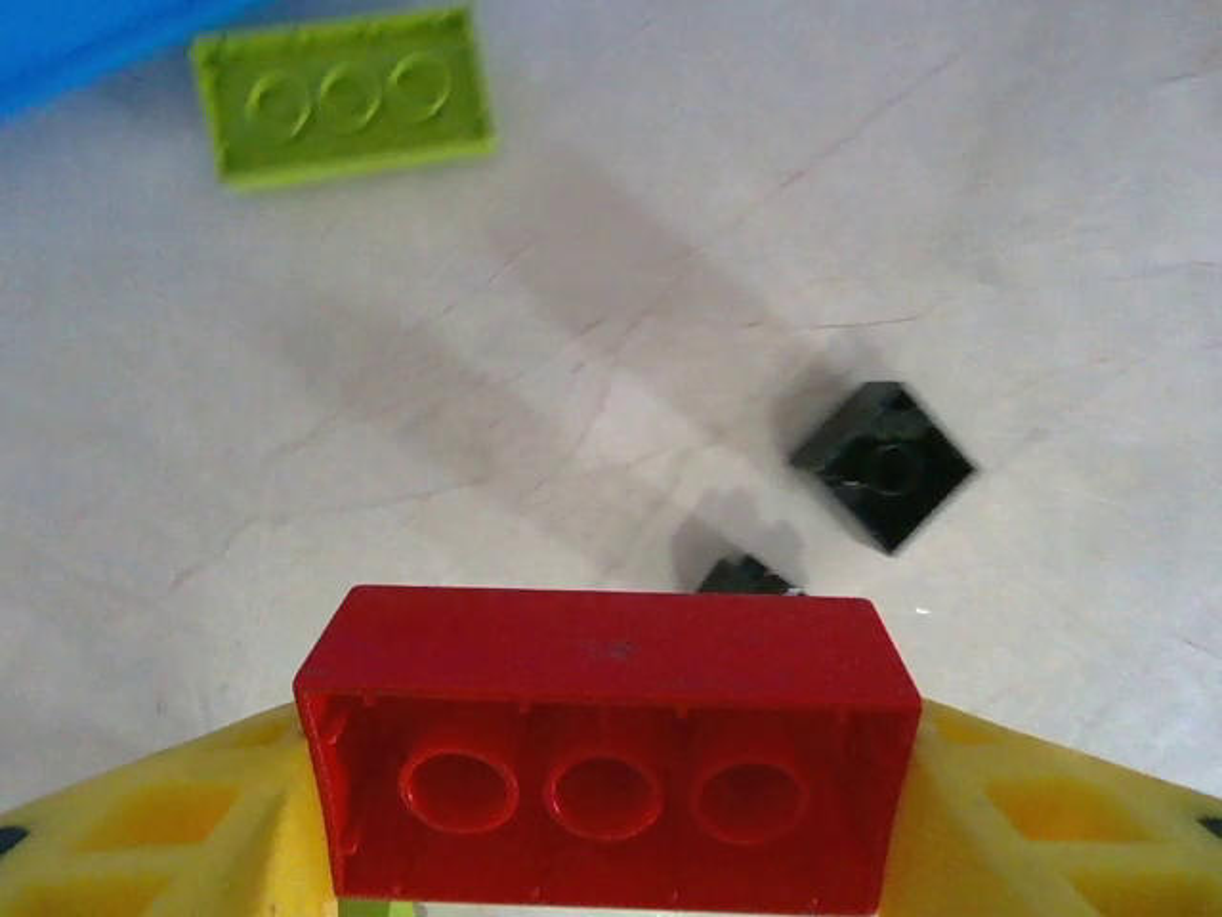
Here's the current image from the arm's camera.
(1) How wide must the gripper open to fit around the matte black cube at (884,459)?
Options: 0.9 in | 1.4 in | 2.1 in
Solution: 1.4 in
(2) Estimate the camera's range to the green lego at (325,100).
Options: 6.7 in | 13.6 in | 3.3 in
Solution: 6.7 in
